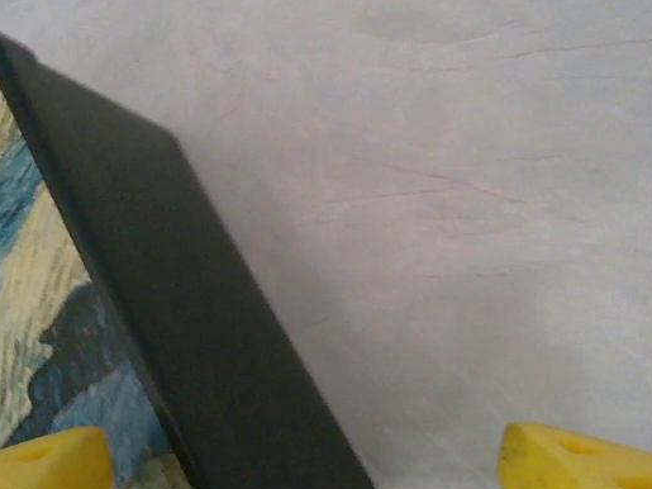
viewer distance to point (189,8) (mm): 206
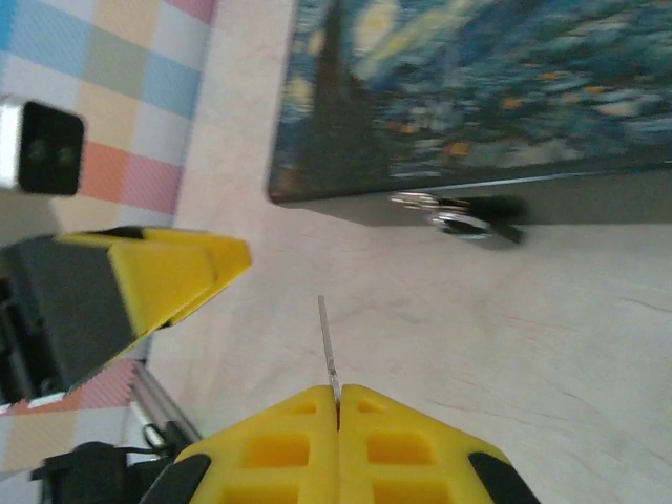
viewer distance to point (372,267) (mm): 304
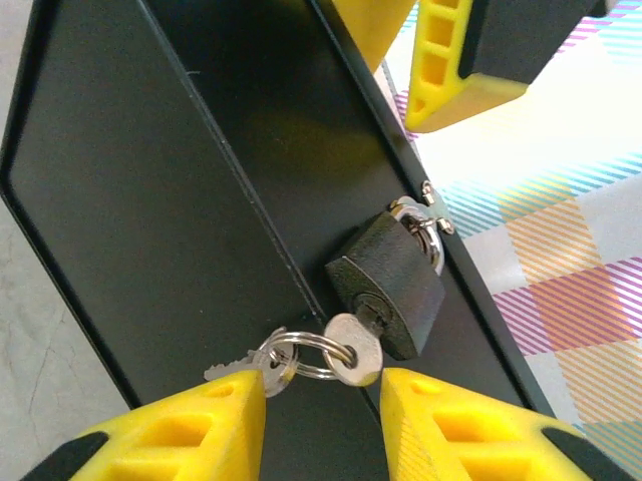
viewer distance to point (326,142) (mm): 123
